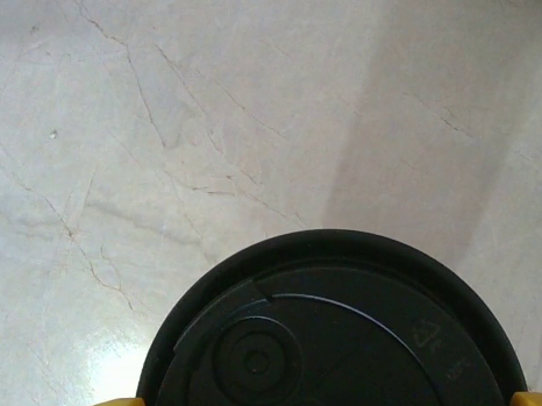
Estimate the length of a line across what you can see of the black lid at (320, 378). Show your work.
Physical span ~ 8.2 cm
Opposite edges: (141, 379), (522, 378)
Span in pixels = sqrt((522 - 141)**2 + (379 - 378)**2) = 381 px
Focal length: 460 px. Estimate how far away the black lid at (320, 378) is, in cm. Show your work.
Depth = focal length * physical span / span in pixels = 460 * 8.2 / 381 = 9.9 cm
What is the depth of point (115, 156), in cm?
23.7
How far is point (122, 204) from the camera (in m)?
0.234
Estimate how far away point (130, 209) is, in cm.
23.4
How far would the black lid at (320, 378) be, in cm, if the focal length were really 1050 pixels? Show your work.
Depth = focal length * physical span / span in pixels = 1050 * 8.2 / 381 = 22.6 cm
